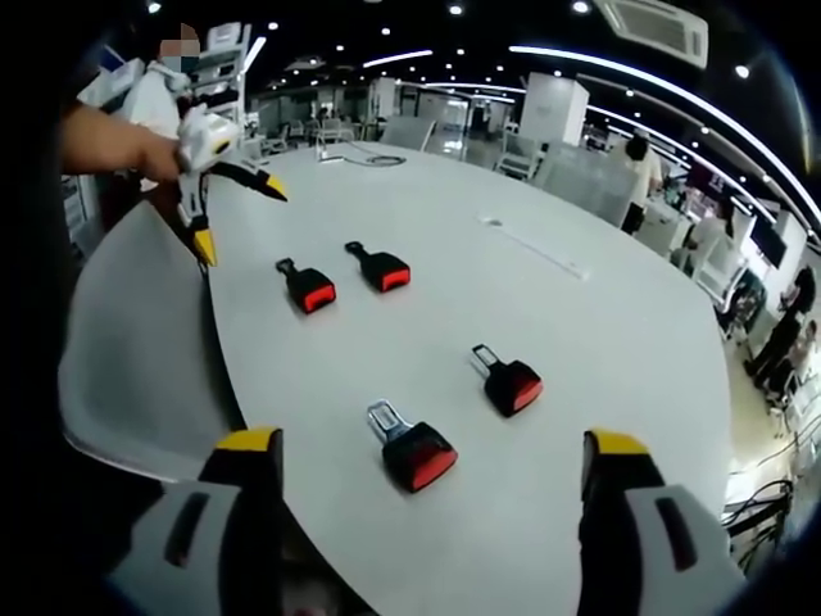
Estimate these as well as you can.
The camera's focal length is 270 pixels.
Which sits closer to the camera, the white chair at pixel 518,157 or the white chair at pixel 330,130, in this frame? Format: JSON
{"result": "white chair at pixel 518,157"}

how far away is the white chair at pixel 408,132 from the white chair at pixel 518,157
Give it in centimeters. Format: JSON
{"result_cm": 189.6}

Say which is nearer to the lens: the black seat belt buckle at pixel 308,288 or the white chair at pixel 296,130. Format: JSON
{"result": "black seat belt buckle"}

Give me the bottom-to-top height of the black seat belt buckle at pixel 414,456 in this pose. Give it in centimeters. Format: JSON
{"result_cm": 2.8}

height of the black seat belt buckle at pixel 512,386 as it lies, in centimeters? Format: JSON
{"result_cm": 3.0}

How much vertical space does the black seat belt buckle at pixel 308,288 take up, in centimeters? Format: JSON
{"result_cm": 3.0}

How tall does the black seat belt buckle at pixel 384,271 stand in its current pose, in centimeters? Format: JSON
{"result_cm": 3.0}

